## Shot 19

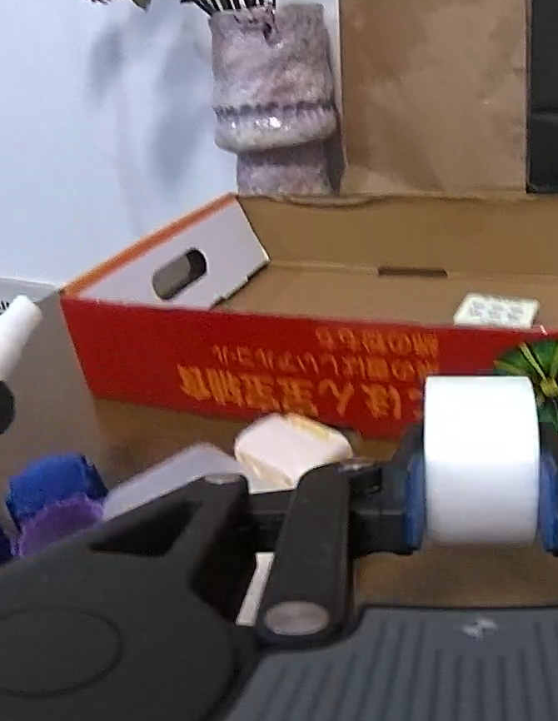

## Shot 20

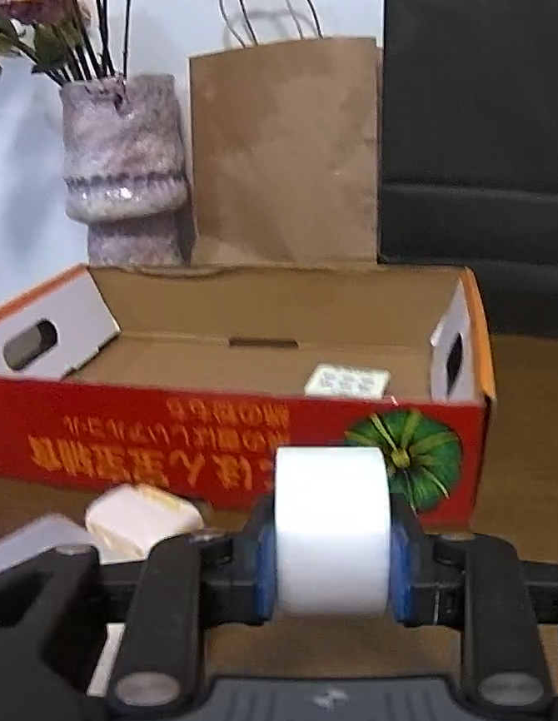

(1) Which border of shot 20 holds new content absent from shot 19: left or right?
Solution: right
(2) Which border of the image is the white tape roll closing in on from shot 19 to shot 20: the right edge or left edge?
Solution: left edge
